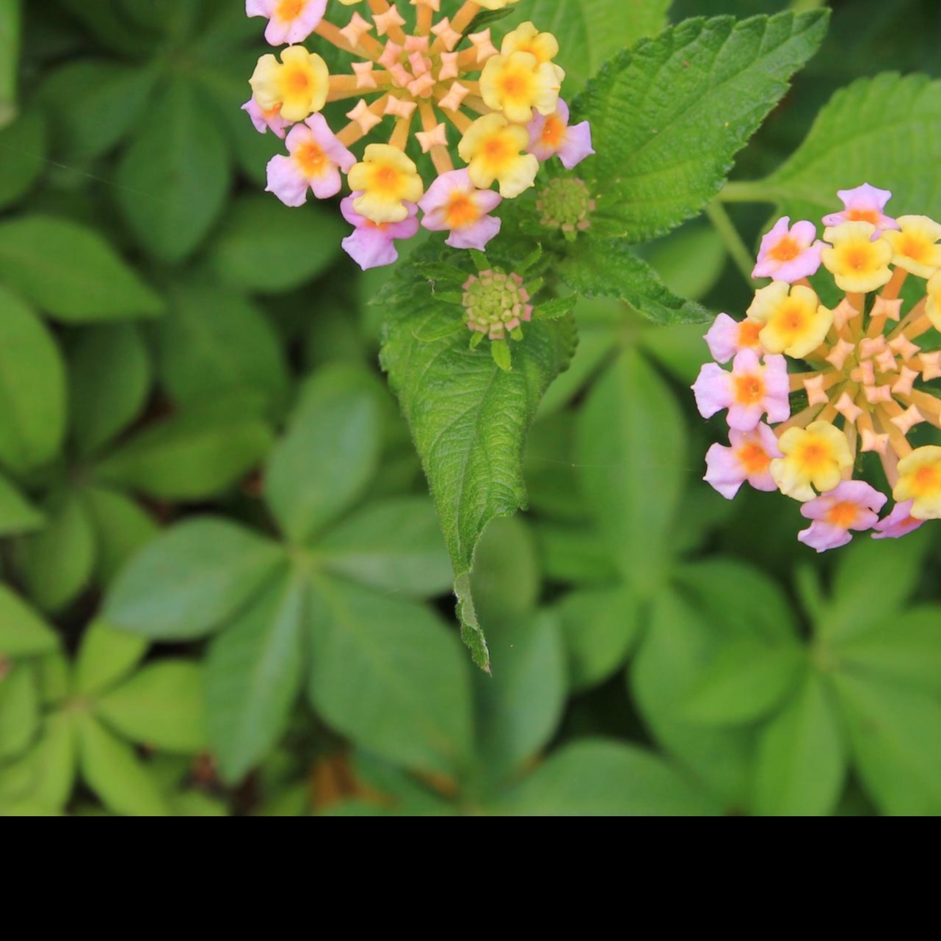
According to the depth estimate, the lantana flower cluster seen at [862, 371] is 181 millimetres from the camera.
